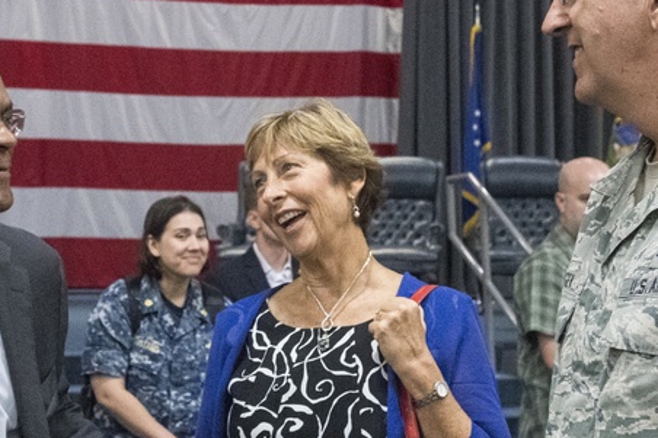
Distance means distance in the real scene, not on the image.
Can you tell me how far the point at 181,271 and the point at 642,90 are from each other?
2.67 m

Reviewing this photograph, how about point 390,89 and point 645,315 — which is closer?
point 645,315

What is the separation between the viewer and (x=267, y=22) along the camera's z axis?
880cm

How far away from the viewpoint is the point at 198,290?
3.93 metres

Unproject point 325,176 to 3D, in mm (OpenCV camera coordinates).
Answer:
(-6, -68, 2172)

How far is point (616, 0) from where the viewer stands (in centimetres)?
128

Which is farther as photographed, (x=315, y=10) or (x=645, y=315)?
(x=315, y=10)

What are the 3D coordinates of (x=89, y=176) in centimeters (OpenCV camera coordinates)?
(-151, -27, 843)

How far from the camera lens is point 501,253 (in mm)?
7356

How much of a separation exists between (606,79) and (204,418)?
1.00 metres

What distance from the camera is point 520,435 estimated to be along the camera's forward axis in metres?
4.40

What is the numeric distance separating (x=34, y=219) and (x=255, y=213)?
419cm

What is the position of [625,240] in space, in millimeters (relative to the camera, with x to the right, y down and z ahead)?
(287, 21, 1312)

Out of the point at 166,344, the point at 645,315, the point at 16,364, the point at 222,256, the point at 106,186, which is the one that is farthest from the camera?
the point at 106,186

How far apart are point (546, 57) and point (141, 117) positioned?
109 inches

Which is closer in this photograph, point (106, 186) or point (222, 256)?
point (222, 256)

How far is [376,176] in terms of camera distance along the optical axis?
2296 millimetres

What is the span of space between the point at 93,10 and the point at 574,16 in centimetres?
747

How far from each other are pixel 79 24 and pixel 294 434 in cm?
685

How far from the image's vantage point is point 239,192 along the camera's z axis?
23.7ft

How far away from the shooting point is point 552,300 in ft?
13.2

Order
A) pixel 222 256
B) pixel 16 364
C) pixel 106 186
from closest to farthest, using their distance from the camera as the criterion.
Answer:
1. pixel 16 364
2. pixel 222 256
3. pixel 106 186

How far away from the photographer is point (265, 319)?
2.15m
